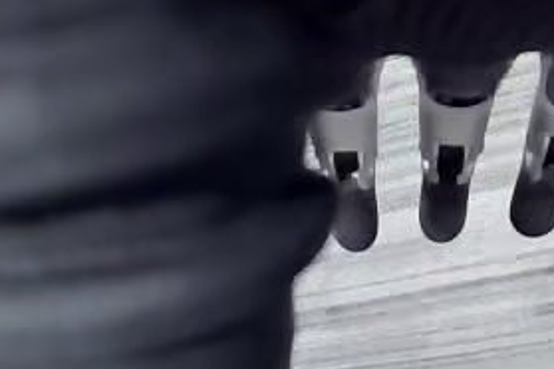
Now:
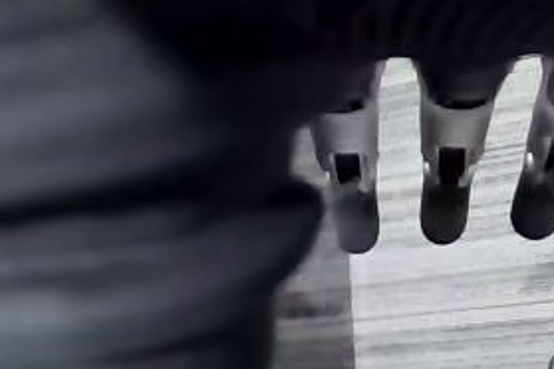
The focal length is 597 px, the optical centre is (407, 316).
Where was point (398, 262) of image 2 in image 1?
hidden
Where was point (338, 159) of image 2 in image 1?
on the gripper
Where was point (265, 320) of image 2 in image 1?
on the gripper
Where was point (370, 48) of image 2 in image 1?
on the gripper
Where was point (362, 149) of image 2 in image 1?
on the gripper
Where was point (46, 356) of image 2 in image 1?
on the gripper
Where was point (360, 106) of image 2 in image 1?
on the gripper
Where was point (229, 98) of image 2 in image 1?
on the gripper
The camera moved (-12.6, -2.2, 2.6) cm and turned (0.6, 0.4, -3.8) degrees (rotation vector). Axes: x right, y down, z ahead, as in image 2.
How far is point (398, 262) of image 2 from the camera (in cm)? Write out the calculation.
Same point in image 1: hidden, so can't triangulate
Estimated depth ≈ 62.2 cm
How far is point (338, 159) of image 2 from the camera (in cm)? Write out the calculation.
Same point in image 1: it moves with the camera, so can't triangulate
Estimated depth ≈ 13.2 cm
